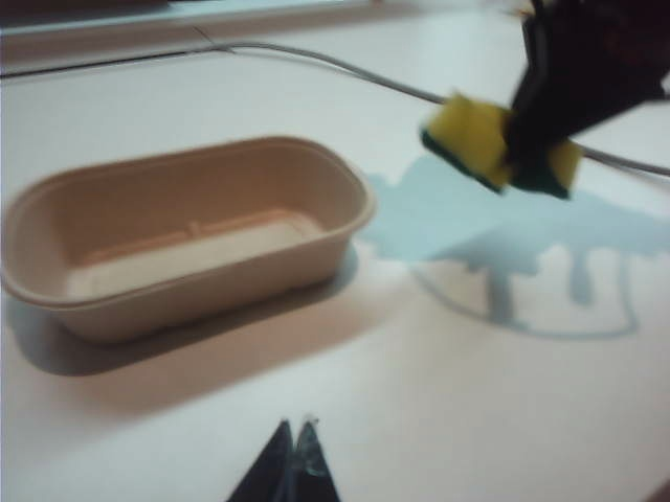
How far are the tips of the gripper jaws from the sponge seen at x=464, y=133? about 202 millimetres
